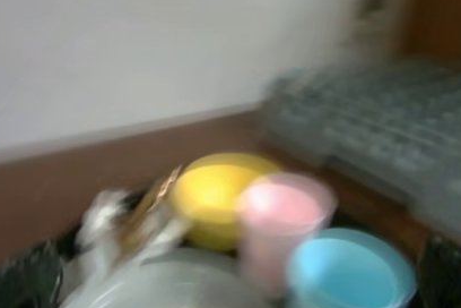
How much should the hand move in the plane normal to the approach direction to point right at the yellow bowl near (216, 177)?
left by 3.2 cm, down by 18.8 cm
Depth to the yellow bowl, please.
~46.2 cm
